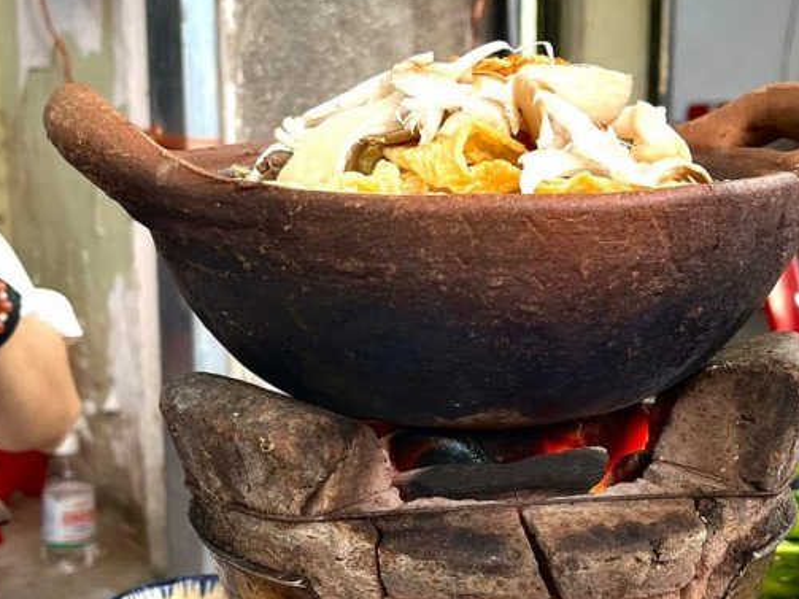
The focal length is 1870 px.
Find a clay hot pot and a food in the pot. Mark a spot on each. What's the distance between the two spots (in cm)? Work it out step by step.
Clay hot pot: at (477, 262), depth ≈ 63.6 cm
Food in the pot: at (482, 131), depth ≈ 69.8 cm
Difference across the image ≈ 5.8 cm
Depth difference = 69.8 − 63.6 = 6.2 cm
Distance = √(difference across the image² + depth difference²) = √(5.8² + 6.2²) = 8.5 cm
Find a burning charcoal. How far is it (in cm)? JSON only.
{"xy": [509, 477], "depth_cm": 72.4}
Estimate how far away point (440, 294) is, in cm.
64.3
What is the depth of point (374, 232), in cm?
63.4
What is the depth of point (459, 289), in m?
0.641
